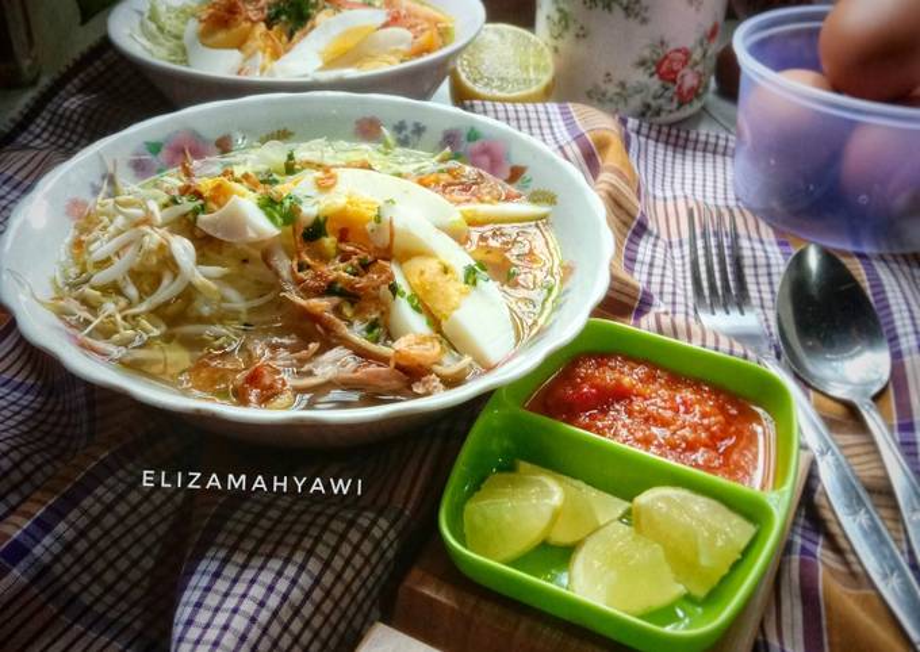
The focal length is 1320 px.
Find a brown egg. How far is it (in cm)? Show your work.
Location: (786, 144)
Opposite edges: (782, 206), (793, 69)
Size in the image = sqrt((793 - 782)^2 + (206 - 69)^2) = 137 px
Real size ≈ 5.4 cm
Depth = focal length * real size / size in the image = 1320 * 5.4 / 137 = 52.0 cm
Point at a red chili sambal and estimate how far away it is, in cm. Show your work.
Location: (663, 414)
Opposite edges: (552, 379), (769, 452)
Size in the image = sqrt((769 - 552)^2 + (452 - 379)^2) = 229 px
Real size ≈ 6.9 cm
Depth = focal length * real size / size in the image = 1320 * 6.9 / 229 = 39.8 cm
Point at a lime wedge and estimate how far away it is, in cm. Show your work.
Location: (693, 534)
Opposite edges: (640, 494), (731, 564)
Size in the image = sqrt((731 - 640)^2 + (564 - 494)^2) = 115 px
Real size ≈ 3.1 cm
Depth = focal length * real size / size in the image = 1320 * 3.1 / 115 = 35.6 cm
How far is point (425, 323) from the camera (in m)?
0.385
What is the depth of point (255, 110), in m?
0.457
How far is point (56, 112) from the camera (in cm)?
50.3
